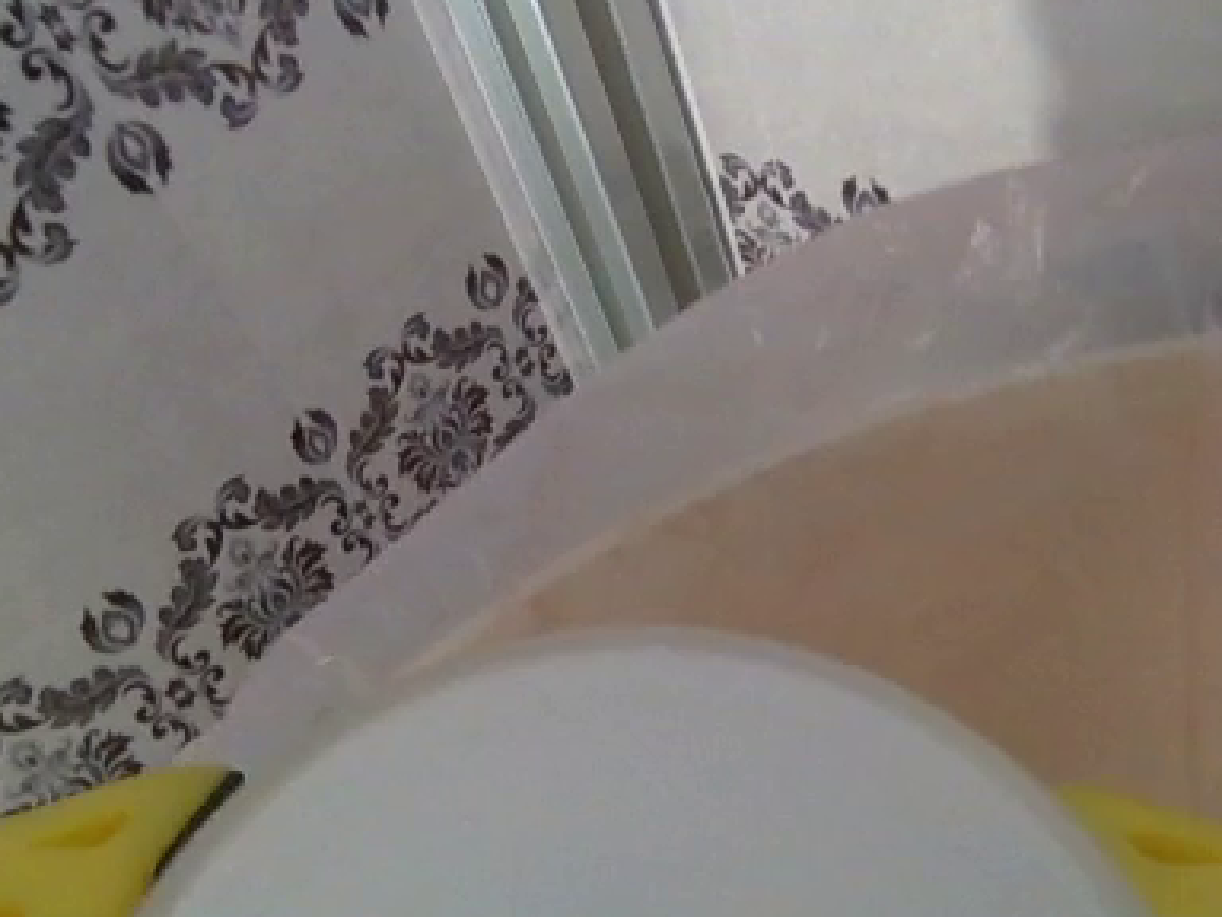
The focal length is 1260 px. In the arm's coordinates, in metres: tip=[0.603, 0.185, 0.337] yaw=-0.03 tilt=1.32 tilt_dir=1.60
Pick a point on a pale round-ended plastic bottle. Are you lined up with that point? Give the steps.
Pale round-ended plastic bottle: at (644, 854)
Where the gripper would land if it went straight down: (632, 840)
Error right in the picture ≈ 0.006 m
Error up in the picture ≈ -0.015 m
Picture right, in the arm's axes = (cos(yaw), sin(yaw)) = (cos(-0.03), sin(-0.03)) = (1.000, -0.030)
Picture up, in the arm's axes = (-sin(yaw), cos(yaw)) = (0.030, 1.000)
Move = error right × picture right + error up × picture up = 0.006 × (1.000, -0.030) + (-0.015) × (0.030, 1.000) = (0.006, -0.015) m
New position = tip + move = (0.603, 0.185) + (0.006, -0.015) = (0.609, 0.170) m
Length of the move = √(0.006² + (-0.015)²) = 0.016 m
Lined up (within 0.02 m)? 0.016 < 0.02, so yes
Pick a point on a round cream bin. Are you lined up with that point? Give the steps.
Round cream bin: at (1153, 533)
Where the gripper would land if it went straight down: (632, 840)
Error right in the picture ≈ 0.054 m
Error up in the picture ≈ 0.053 m
Picture right, in the arm's axes = (cos(yaw), sin(yaw)) = (cos(-0.03), sin(-0.03)) = (1.000, -0.030)
Picture up, in the arm's axes = (-sin(yaw), cos(yaw)) = (0.030, 1.000)
Move = error right × picture right + error up × picture up = 0.054 × (1.000, -0.030) + 0.053 × (0.030, 1.000) = (0.056, 0.051) m
New position = tip + move = (0.603, 0.185) + (0.056, 0.051) = (0.659, 0.236) m
Length of the move = √(0.056² + 0.051²) = 0.076 m
Lined up (within 0.02 m)? 0.076 ≥ 0.02, so no
